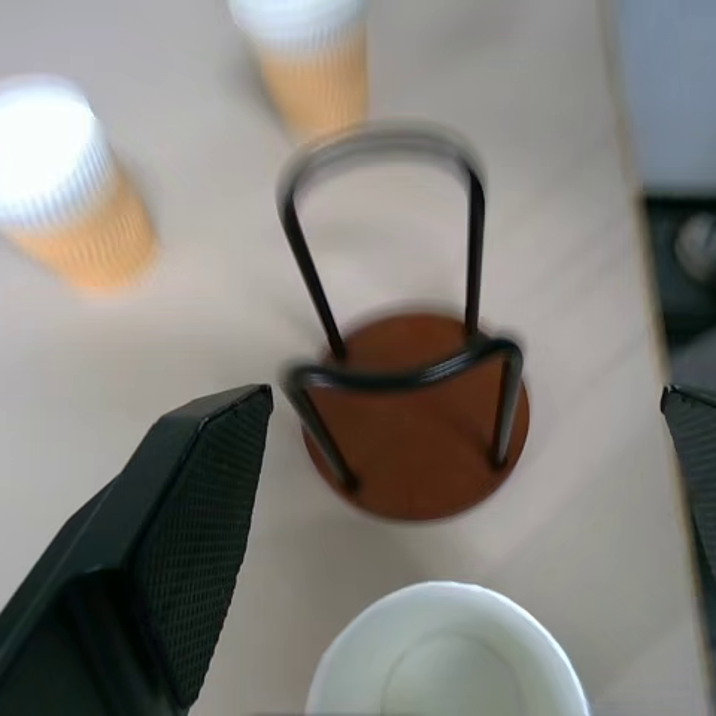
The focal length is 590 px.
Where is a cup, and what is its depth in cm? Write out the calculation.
Pixel: (21, 155)
Opposite edges: (11, 239), (96, 121)
Size in the image = √((96 - 11)² + (239 - 121)²) = 145 px
True size ≈ 6.5 cm
Distance = focal length × true size / size in the image = 590 × 6.5 / 145 = 26.4 cm
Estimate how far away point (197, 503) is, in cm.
7.2
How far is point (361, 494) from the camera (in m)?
0.248
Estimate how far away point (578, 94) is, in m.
0.353
